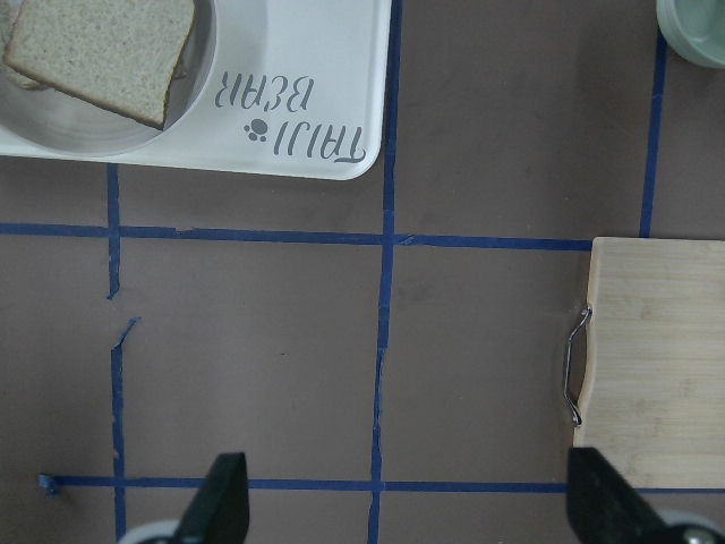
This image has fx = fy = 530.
The horizontal offset in the image from the tool tip to the bread at x=109, y=53 is 208 mm to the left.
To line the gripper up with the bread at x=109, y=53 in its own frame, it must move 197 mm up.
Relative to the camera, the bread at x=109, y=53 sits at a depth of 401 mm.
